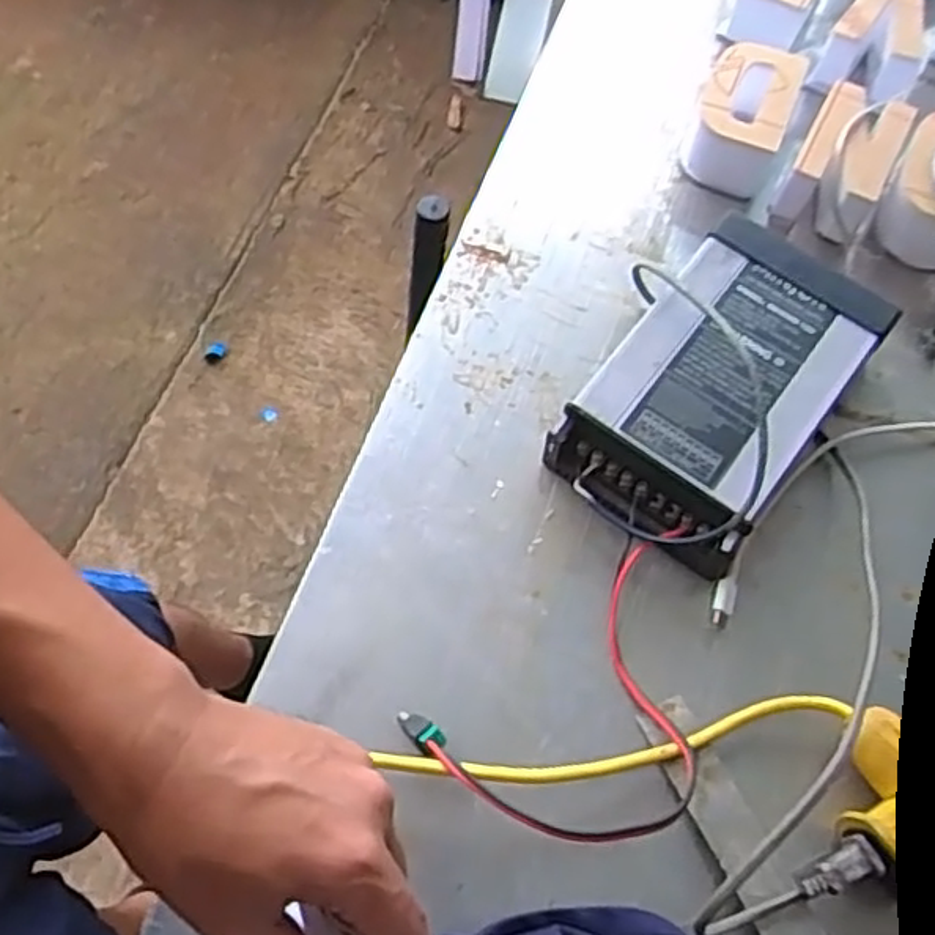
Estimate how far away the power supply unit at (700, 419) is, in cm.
52.0
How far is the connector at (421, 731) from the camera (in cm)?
45.1
